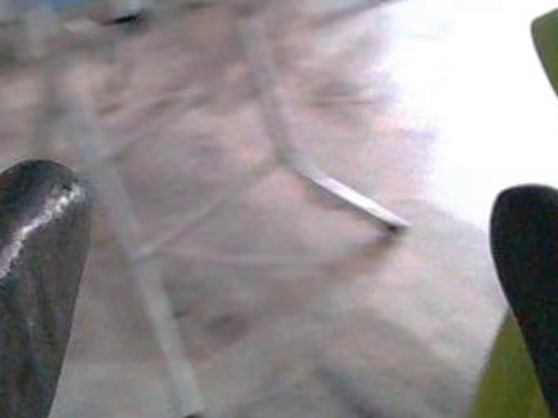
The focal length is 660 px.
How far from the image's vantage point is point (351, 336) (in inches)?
39.20

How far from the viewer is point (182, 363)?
0.939 m

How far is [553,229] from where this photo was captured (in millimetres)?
87

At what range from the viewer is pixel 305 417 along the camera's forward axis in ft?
2.970

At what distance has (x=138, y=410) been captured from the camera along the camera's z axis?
35.24 inches

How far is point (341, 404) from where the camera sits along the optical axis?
0.921m

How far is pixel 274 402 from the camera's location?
91.6 cm

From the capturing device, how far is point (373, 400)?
928 mm

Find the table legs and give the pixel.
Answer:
(158, 303)
